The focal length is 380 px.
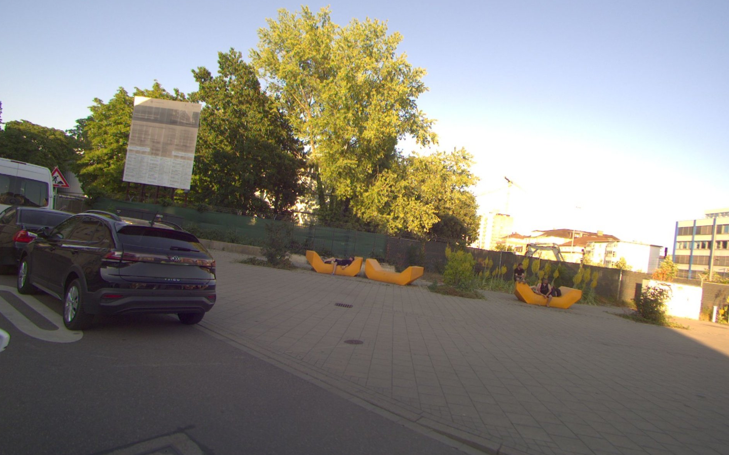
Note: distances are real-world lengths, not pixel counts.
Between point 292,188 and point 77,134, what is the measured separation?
2942cm

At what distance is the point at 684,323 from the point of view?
17.5 m

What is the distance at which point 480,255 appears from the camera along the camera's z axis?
24356 mm

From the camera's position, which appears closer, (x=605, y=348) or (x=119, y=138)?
(x=605, y=348)

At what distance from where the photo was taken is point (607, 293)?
935 inches

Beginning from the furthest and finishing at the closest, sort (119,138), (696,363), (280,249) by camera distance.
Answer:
1. (119,138)
2. (280,249)
3. (696,363)

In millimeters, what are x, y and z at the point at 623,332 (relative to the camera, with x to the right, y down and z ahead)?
(8575, 3329, 12424)

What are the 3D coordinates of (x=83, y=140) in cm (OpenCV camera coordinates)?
(-3453, -1033, 4736)

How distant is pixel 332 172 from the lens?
113 feet

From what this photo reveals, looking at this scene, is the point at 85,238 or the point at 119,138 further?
the point at 119,138

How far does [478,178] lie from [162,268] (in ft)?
108

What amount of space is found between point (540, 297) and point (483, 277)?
579cm

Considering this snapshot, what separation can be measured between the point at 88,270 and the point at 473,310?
10889 mm

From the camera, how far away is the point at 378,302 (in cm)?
1170

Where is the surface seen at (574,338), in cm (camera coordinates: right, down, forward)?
(569, 288, 1017)

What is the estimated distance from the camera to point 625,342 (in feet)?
33.9

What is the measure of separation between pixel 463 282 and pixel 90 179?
52.3 meters

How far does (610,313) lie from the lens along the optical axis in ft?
58.0

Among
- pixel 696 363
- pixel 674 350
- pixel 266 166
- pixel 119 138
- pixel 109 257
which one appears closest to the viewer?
pixel 109 257

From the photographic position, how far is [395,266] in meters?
21.9

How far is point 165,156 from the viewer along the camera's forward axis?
90.0 ft

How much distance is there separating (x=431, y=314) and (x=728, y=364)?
7264mm

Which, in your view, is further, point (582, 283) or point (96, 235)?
point (582, 283)
